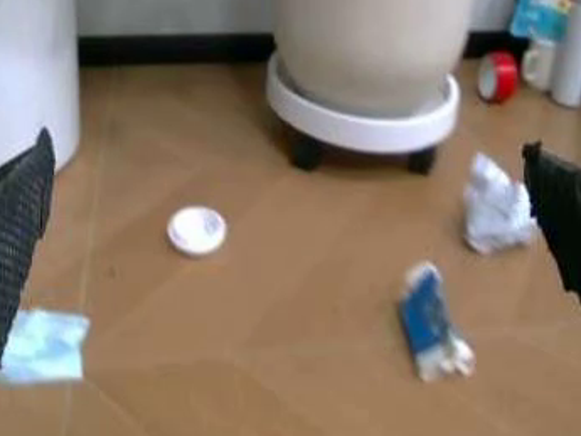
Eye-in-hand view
Depth check: is the point at (298, 345) in front of the crumpled tissue seen at (494, 211) from the camera's point of view? (yes/no)
yes
which one is more distant the white lid seen at (196, 229) or the pale tissue seen at (42, 344)
The white lid is deeper.
What's the camera depth reading for the blue-white wrapper seen at (430, 325)?
Roughly 784 millimeters.
Pick the farther one: the point at (105, 211) or the point at (149, 345).
The point at (105, 211).
